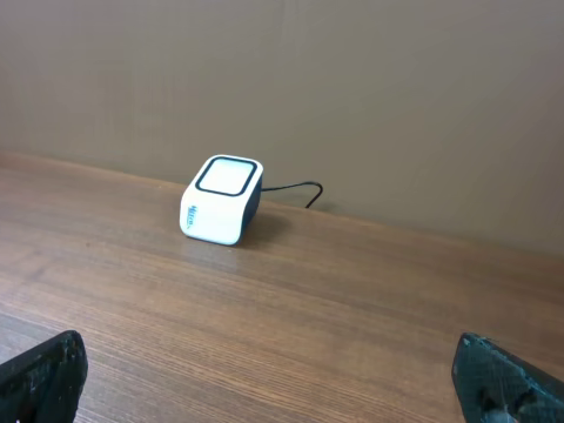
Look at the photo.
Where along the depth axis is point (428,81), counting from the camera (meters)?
I'd say 0.538 m.

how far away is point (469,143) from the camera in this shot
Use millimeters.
Somewhere near 554 mm.

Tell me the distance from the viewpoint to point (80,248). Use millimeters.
Its depth is about 473 mm.

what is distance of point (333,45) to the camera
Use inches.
Depth: 21.8 in.

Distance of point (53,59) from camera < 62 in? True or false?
true

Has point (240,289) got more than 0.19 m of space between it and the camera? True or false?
true

